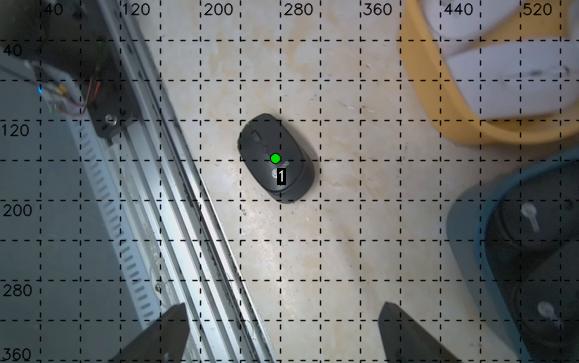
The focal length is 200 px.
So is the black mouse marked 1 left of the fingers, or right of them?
left

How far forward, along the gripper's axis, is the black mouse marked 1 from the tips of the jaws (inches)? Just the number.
5.2

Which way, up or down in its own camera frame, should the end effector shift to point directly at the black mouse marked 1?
up

